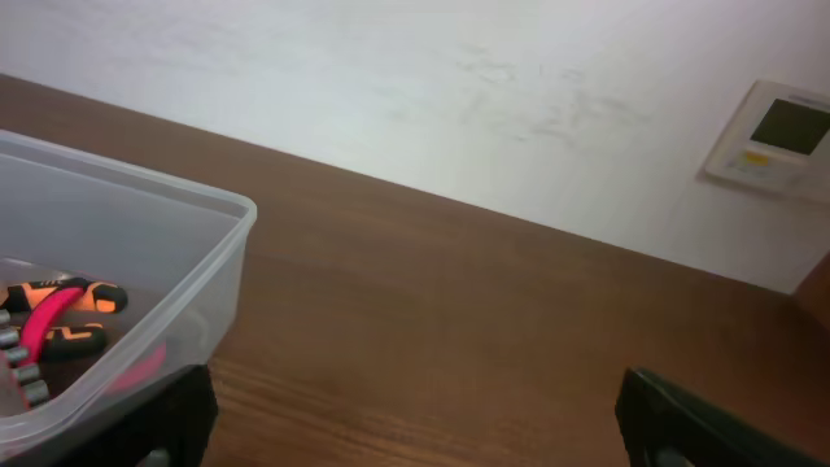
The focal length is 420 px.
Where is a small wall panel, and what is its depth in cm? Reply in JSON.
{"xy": [776, 136], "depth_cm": 52.7}
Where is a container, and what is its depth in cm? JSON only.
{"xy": [195, 206], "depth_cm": 28.4}
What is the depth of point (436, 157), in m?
0.607
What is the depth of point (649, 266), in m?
0.598
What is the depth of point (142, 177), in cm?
27.9
